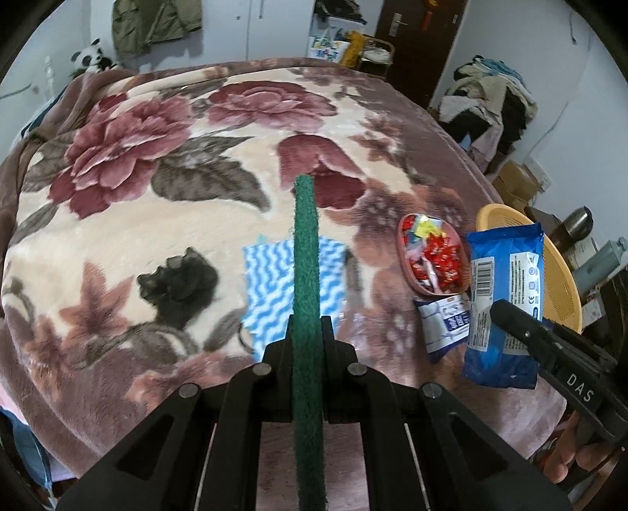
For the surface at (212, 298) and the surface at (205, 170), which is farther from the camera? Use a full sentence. In terms of distance to the camera, between the surface at (212, 298) and the surface at (205, 170) the larger belongs to the surface at (205, 170).
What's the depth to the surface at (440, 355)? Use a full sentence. The estimated depth of the surface at (440, 355) from the camera is 27.5 cm.
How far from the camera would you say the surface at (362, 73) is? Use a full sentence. The estimated depth of the surface at (362, 73) from the camera is 95.1 cm.
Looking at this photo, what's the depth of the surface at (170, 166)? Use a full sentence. The estimated depth of the surface at (170, 166) from the camera is 42.9 cm.
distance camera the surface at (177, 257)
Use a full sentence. Relative to the camera, the surface at (177, 257) sits at a depth of 27.0 cm.
